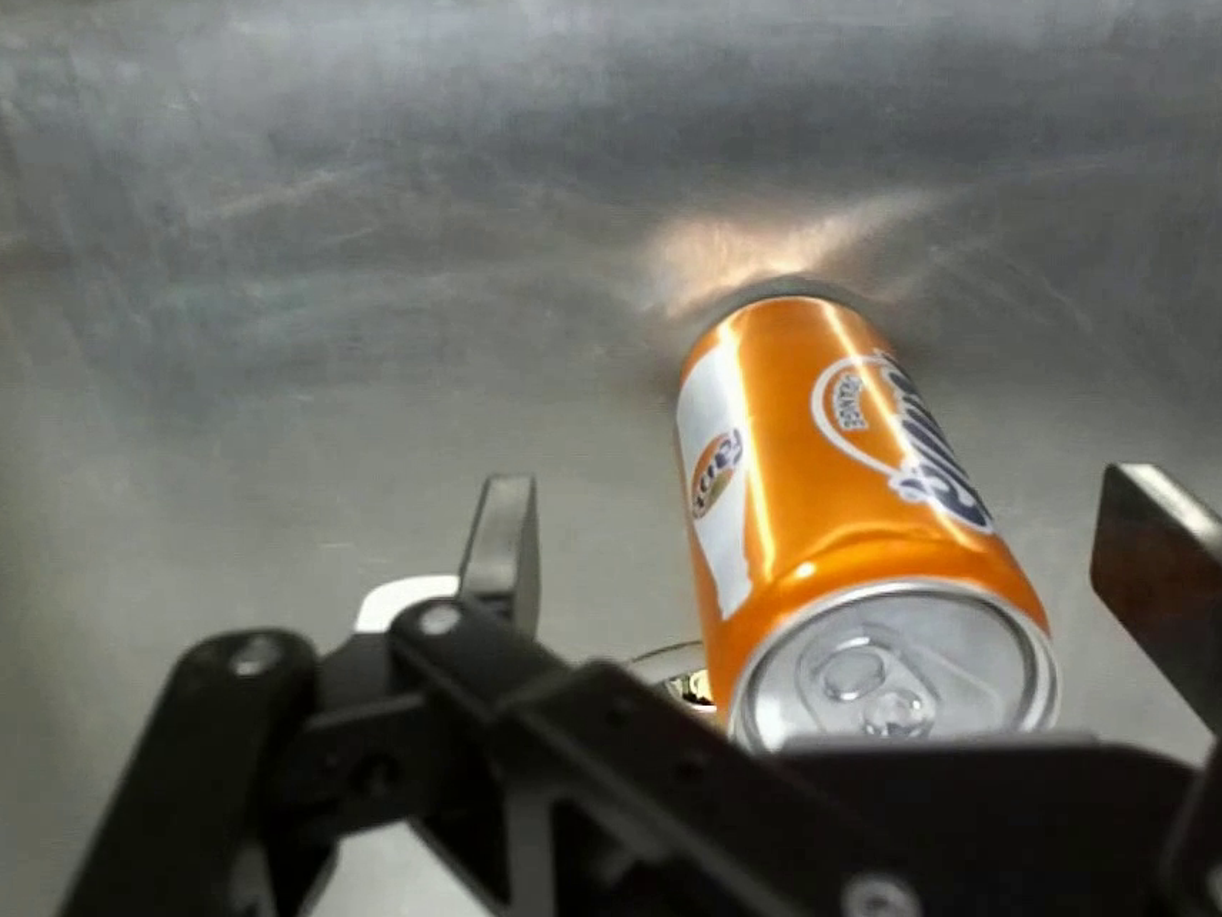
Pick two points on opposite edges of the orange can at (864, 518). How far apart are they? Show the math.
Real size ≈ 5.4 cm
Edge pixels: (691, 543), (982, 502)
Size in pixels = √((982 − 691)² + (543 − 502)²) = 294 px
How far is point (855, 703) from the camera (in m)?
0.169
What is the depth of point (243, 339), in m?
0.250
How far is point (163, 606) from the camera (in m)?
0.282
